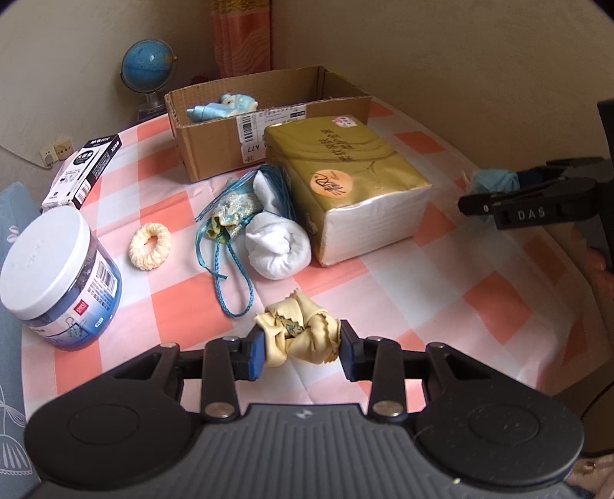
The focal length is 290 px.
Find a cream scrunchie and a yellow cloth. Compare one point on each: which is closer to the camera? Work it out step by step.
Cream scrunchie: pixel (144, 260), depth ≈ 21.4 cm
Yellow cloth: pixel (301, 329), depth ≈ 13.4 cm
Compare the depths: 13.4 < 21.4
Closer to the camera: yellow cloth
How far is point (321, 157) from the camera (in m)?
0.213
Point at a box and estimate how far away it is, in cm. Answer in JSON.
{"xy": [214, 147], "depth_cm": 26.2}
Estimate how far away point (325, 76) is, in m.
0.362
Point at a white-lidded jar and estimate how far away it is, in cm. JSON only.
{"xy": [60, 283], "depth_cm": 13.4}
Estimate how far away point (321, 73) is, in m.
0.363
